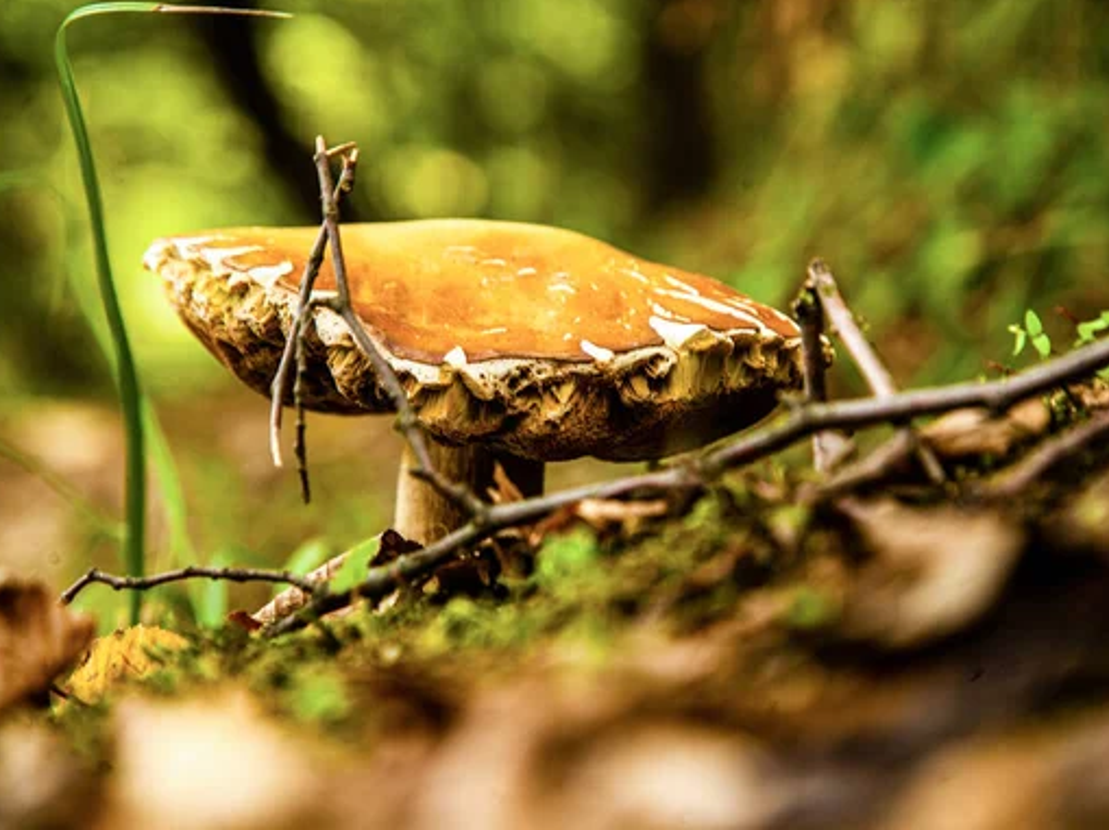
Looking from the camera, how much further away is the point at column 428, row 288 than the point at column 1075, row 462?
about 3.2 inches
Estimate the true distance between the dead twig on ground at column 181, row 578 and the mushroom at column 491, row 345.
about 2.8 inches
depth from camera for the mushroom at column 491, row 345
about 10.7 inches
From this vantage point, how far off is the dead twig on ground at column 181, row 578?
about 9.9 inches
